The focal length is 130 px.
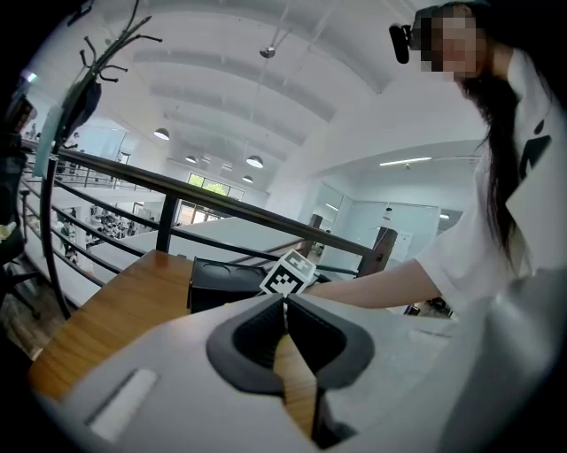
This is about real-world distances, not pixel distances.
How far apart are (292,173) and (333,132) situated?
5.337ft

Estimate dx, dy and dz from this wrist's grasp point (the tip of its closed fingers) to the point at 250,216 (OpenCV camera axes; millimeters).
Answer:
(-166, -104, 503)

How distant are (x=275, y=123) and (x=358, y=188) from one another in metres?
2.873

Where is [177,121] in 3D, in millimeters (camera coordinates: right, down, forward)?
(-3555, -3539, 3048)

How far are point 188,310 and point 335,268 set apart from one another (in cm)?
87.2

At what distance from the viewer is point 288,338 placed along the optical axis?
0.271 metres

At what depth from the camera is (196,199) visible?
1.724 feet

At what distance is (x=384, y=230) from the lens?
3.456ft

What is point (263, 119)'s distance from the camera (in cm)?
288.7

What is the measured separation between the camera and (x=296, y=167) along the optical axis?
3.486m

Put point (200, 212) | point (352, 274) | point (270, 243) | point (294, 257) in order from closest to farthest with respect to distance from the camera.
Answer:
point (294, 257), point (352, 274), point (270, 243), point (200, 212)

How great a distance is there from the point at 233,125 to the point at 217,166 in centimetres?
208.7

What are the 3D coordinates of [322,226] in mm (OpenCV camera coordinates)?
(1096, -28, 3676)

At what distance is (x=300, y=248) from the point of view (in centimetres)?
233.5

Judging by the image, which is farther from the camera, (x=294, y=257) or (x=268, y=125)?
(x=268, y=125)

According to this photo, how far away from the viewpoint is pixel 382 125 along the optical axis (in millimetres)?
1180

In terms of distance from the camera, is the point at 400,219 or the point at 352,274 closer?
the point at 352,274

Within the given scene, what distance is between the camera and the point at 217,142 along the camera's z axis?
4.028 metres

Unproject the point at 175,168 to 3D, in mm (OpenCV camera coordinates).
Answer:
(-4458, -2424, 4372)

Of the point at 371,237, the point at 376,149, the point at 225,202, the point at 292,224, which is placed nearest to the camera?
the point at 225,202

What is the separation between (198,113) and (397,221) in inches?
233.25

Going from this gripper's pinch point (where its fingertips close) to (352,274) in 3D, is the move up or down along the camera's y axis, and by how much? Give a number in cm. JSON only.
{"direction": "down", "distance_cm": 31.7}

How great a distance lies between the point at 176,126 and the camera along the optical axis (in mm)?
3233

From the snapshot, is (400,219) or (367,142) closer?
(367,142)

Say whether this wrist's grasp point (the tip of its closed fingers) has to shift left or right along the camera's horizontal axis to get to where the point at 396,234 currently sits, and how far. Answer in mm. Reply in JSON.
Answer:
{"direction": "right", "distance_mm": 1034}

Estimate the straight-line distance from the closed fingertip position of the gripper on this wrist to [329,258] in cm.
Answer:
375.1

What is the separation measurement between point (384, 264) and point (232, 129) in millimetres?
4785
